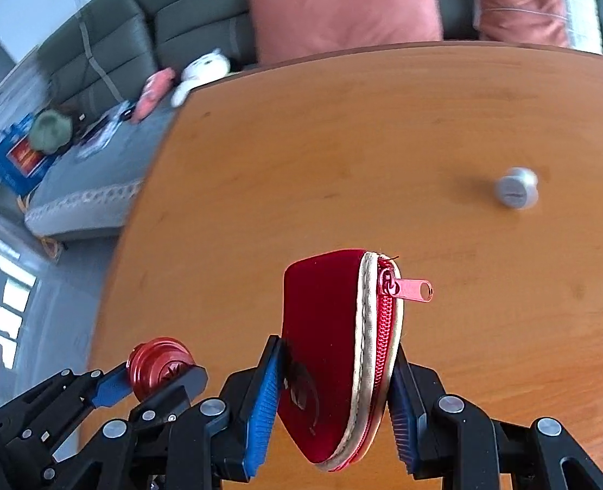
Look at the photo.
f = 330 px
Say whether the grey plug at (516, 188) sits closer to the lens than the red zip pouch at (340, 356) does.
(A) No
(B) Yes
A
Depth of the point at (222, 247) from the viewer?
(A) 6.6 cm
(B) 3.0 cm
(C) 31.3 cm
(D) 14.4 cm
C
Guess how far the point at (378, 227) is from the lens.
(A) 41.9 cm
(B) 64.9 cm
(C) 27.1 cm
C
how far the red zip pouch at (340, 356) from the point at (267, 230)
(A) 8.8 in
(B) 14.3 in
A
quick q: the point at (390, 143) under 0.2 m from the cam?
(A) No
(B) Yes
A
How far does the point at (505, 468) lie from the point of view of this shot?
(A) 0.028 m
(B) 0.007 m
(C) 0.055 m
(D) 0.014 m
C
